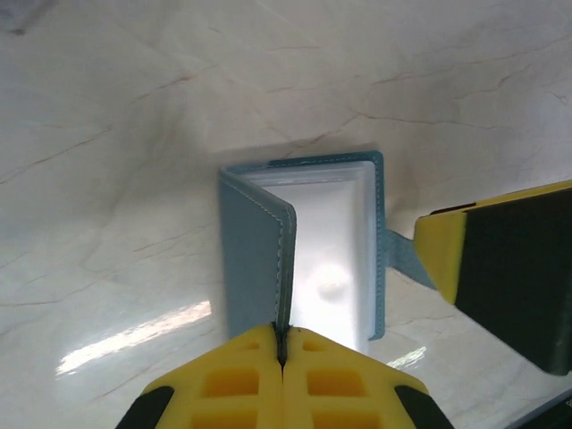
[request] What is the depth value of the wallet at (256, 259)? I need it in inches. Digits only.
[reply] 4.2
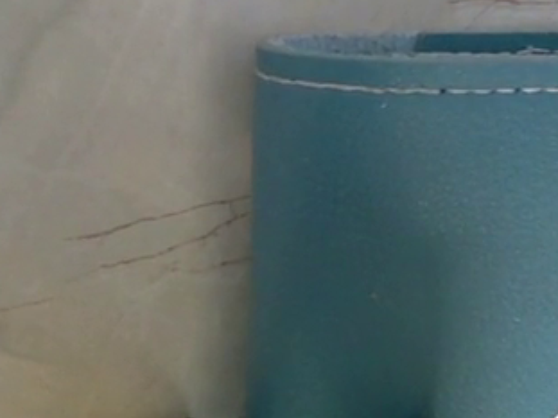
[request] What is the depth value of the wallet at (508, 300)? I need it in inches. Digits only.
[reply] 3.4
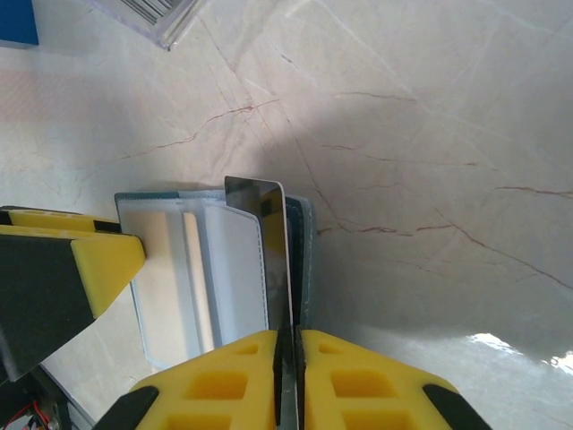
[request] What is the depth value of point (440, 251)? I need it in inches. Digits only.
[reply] 4.0
